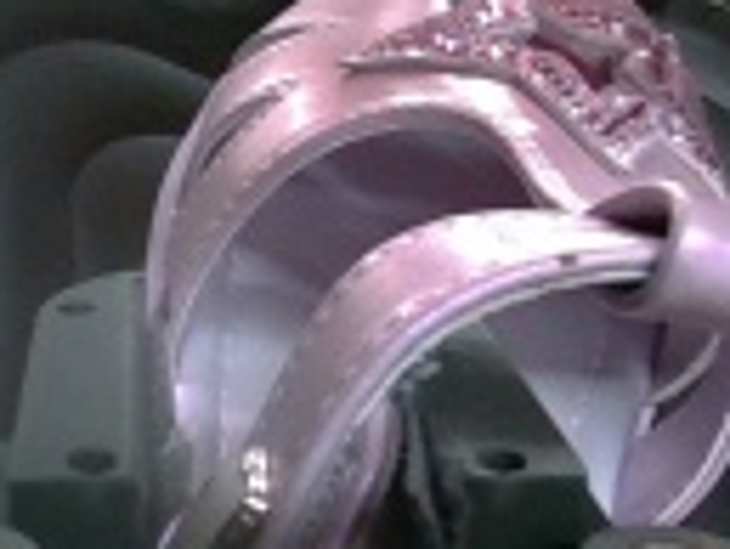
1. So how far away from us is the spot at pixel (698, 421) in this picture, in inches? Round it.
approx. 6 inches
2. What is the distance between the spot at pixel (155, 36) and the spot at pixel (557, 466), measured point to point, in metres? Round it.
approx. 0.20 metres
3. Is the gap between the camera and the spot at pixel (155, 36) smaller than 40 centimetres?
yes
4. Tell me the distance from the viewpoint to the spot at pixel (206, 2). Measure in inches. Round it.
approx. 11 inches
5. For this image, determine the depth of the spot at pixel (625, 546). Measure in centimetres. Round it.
approx. 8 centimetres
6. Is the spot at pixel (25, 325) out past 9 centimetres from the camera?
yes
